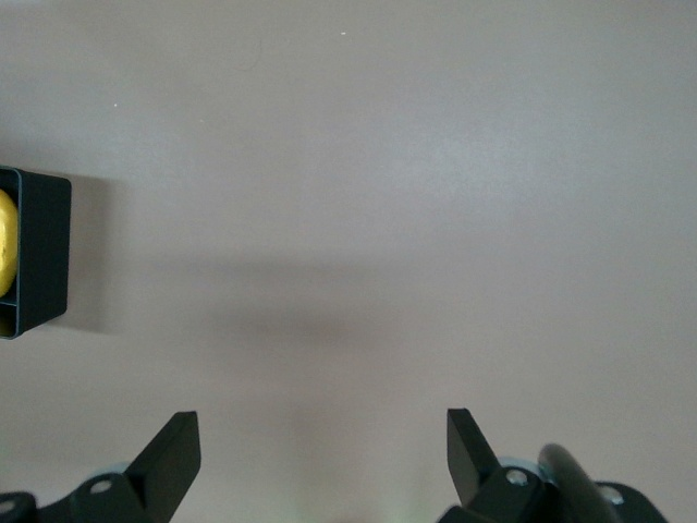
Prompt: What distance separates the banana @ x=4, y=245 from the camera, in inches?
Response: about 22.5in

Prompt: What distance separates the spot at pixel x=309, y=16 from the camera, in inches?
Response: about 23.3in

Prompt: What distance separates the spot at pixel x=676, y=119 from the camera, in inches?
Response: about 22.0in

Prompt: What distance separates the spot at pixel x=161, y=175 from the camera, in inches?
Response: about 25.5in

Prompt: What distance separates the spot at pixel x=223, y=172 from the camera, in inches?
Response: about 25.0in

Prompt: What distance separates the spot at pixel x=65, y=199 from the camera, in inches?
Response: about 25.5in

